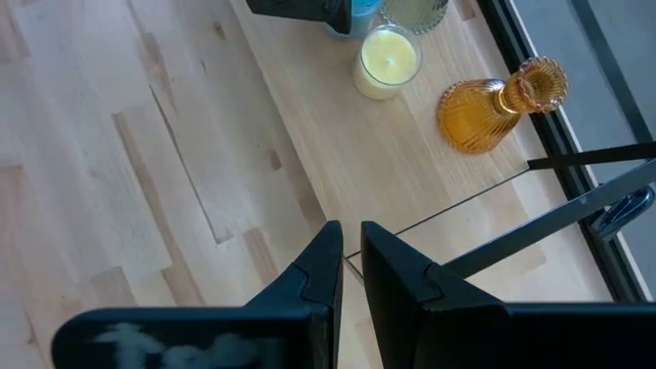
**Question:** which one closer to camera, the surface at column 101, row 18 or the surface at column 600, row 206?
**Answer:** surface at column 600, row 206

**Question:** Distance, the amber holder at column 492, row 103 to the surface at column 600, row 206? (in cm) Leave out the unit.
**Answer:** 12.1

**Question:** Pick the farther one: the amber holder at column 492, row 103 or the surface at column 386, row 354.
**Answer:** amber holder at column 492, row 103

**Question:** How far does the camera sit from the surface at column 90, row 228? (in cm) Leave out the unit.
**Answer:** 30.8

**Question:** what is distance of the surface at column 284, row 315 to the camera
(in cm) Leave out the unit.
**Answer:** 3.5

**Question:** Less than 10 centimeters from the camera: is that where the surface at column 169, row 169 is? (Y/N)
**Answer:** N

